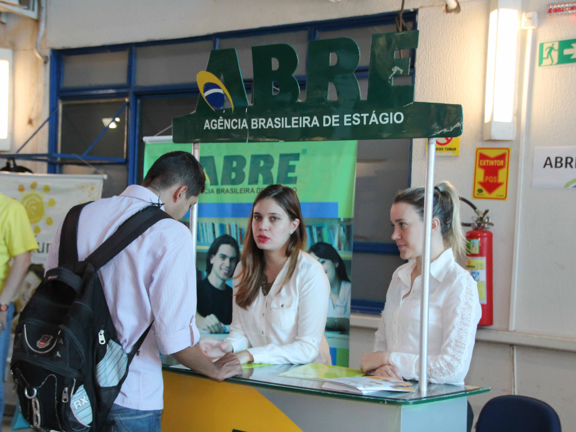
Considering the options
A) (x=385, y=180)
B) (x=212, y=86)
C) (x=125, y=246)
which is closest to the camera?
(x=125, y=246)

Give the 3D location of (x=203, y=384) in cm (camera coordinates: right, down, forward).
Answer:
(-30, 60, 191)

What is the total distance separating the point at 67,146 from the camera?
5.15 m

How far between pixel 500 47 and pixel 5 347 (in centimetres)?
357

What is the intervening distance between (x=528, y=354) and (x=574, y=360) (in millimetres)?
255

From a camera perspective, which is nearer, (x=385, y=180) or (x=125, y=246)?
(x=125, y=246)

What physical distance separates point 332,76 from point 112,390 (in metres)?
1.22

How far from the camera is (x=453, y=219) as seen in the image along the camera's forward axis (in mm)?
2058

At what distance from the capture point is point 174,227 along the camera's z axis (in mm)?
1643

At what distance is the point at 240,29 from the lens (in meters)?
4.37

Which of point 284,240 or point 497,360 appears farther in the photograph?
point 497,360

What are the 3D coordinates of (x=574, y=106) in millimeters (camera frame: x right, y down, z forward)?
(1745, -664, 3277)

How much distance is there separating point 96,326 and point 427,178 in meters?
1.09

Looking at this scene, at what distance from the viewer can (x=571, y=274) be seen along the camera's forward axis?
327 cm

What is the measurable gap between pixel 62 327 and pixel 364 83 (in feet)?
10.5

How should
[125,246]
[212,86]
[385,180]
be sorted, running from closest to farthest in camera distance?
[125,246], [212,86], [385,180]

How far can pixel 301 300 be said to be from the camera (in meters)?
2.28

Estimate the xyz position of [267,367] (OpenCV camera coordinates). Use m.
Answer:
(-0.07, 0.56, 2.00)

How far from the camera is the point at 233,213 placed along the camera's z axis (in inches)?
137

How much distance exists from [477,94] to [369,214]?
3.69 feet

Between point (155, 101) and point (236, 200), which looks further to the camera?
point (155, 101)

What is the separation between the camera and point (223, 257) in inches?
140

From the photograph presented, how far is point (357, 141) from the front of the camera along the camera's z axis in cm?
376
